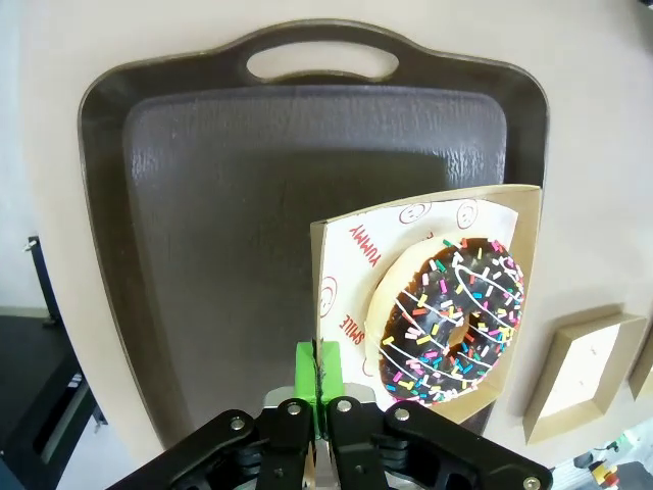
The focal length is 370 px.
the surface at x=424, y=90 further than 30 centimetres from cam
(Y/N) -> N
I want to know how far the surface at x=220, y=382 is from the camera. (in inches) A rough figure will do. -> 11 inches
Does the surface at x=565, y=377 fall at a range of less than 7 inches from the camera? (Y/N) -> N
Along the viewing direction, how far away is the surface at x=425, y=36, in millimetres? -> 199 millimetres
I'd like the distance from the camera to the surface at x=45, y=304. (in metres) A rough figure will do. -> 1.08 metres
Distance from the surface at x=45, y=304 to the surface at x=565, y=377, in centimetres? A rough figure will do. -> 151 centimetres
